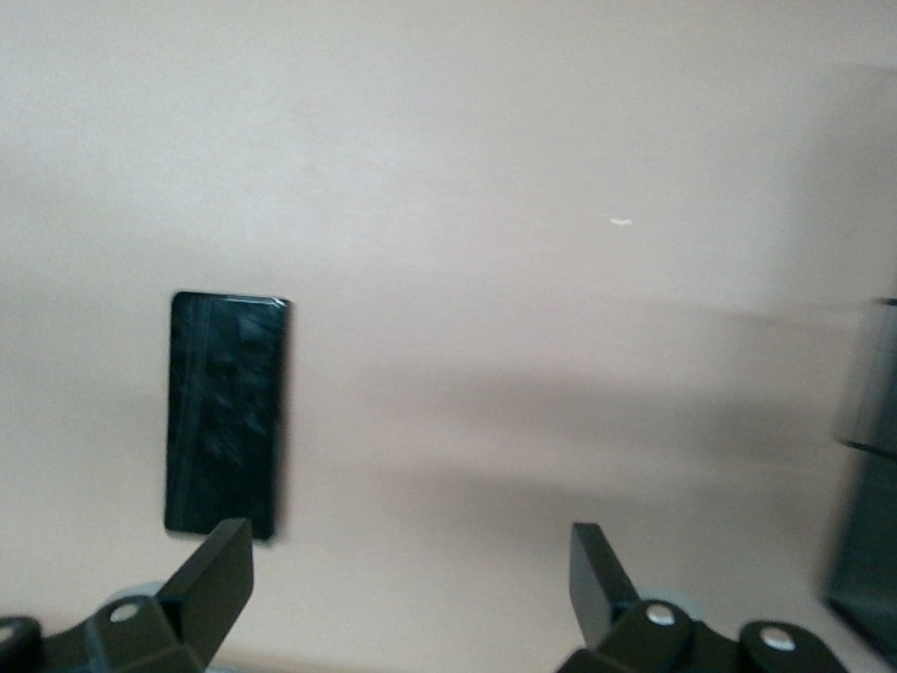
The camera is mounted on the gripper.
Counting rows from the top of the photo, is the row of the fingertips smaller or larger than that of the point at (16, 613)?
Smaller

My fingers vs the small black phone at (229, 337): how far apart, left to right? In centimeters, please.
Left by 13 centimeters

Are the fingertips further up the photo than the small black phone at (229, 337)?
No

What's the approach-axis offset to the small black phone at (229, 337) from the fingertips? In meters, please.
0.18 meters

